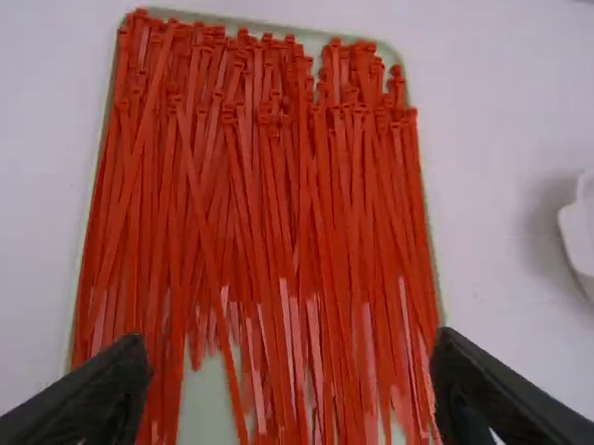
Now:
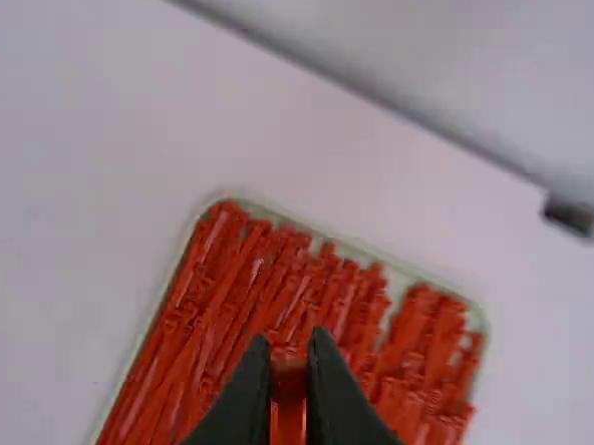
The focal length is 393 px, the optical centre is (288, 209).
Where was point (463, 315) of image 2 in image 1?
[376, 55]
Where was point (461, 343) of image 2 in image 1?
[385, 76]
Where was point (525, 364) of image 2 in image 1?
[446, 85]
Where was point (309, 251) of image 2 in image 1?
[226, 36]
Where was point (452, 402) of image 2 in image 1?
[395, 111]
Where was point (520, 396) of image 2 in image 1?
[453, 107]
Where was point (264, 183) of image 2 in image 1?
[168, 1]
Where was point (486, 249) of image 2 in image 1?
[375, 13]
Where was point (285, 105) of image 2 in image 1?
out of view
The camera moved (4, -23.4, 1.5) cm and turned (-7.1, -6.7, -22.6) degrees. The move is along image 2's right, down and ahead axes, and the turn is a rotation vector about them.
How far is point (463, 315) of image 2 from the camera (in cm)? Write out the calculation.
Same point in image 1: (376, 55)
Lens distortion: small
With the camera's turn undone = (376, 55) rotated by (7.1, 6.7, 22.6) degrees = (500, 50)
Disparity in y = 50 - 315 = -265 px
Pixels from centre = 50 - 209 = -159 px
Depth = (focal length * move down - pixels from centre * move ahead) / disparity = (393 * (-23.4) - (-159) * 1.5) / (-265) = (-9196.2 - (-238.5)) / (-265) = -8957.7 / (-265) = 33.8 cm
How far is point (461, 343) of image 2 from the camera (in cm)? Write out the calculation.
Same point in image 1: (385, 76)
Lens distortion: small
With the camera's turn undone = (385, 76) rotated by (7.1, 6.7, 22.6) degrees = (499, 75)
Disparity in y = 75 - 343 = -268 px
Pixels from centre = 75 - 209 = -134 px
Depth = (focal length * move down - pixels from centre * move ahead) / disparity = (393 * (-23.4) - (-134) * 1.5) / (-268) = (-9196.2 - (-201)) / (-268) = -8995.2 / (-268) = 33.6 cm
